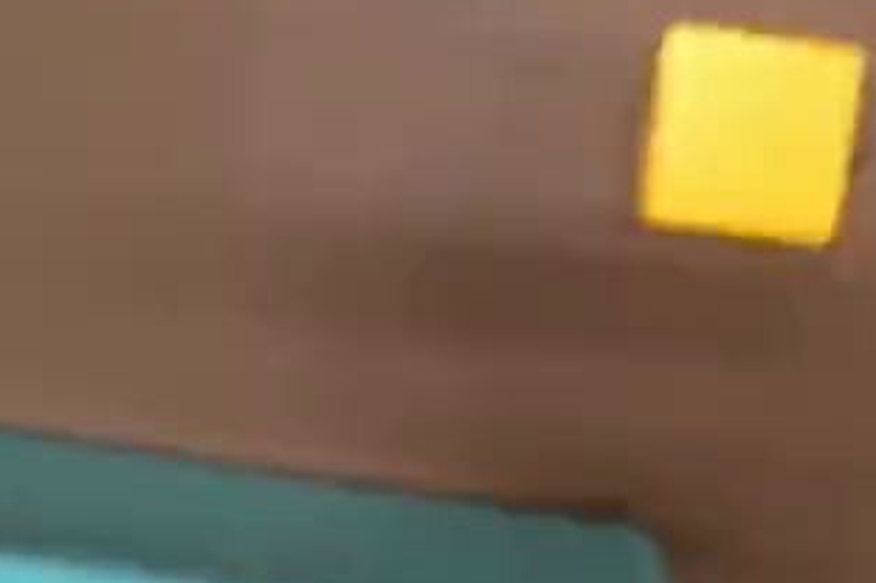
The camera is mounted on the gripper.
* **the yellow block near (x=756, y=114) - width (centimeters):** 4.9
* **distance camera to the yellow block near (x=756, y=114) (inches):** 10.5
